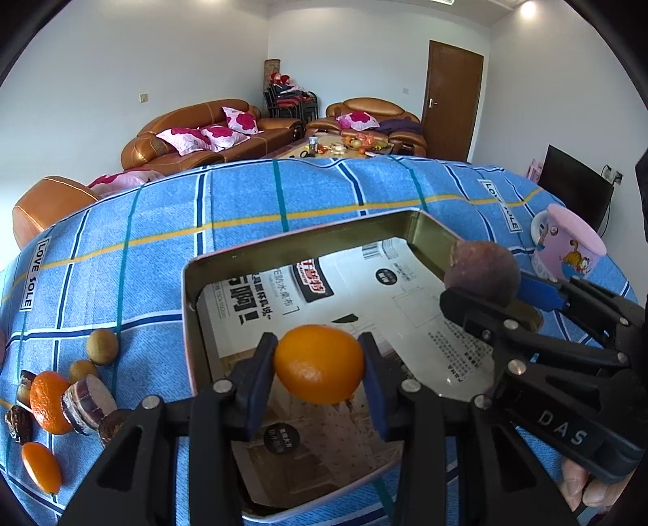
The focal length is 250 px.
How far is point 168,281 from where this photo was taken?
17.9 cm

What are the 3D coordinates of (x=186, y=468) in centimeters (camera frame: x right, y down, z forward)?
(-7.1, 10.4, 9.0)

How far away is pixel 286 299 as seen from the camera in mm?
180

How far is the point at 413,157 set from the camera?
28.8cm

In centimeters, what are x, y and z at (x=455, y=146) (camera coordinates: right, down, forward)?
(223.8, -211.6, 314.7)

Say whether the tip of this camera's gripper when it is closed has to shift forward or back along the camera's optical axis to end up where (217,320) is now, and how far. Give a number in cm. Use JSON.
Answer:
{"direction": "forward", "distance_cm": 3.1}

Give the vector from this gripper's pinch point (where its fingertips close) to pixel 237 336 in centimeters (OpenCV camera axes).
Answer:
(-5.3, 0.5, 2.7)

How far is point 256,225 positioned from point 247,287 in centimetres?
6.3

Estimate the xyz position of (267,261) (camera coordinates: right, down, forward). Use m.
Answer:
(-0.036, -0.011, 0.178)

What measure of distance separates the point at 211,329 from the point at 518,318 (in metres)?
0.18

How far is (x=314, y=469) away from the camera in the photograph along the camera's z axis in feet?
0.32

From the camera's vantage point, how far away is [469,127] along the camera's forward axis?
2.85 meters

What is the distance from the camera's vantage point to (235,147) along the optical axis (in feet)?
6.39

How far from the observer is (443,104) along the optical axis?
2767 mm

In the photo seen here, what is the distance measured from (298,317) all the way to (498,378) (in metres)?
0.13

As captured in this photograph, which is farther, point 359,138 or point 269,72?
point 269,72

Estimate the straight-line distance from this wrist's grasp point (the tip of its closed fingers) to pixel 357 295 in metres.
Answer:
0.07

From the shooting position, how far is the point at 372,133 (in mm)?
2555

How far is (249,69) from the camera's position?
2.63 meters

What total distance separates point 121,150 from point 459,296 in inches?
102.68

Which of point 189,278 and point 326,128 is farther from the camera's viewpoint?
point 326,128

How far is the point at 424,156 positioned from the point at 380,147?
1155 millimetres

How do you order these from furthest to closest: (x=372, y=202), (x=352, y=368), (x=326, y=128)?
(x=326, y=128), (x=372, y=202), (x=352, y=368)

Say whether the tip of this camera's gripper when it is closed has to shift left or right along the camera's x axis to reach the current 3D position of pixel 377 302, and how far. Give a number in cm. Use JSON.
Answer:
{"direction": "right", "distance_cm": 4.7}

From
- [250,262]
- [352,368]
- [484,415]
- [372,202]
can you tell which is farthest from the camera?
[372,202]

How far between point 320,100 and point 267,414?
14.063 feet
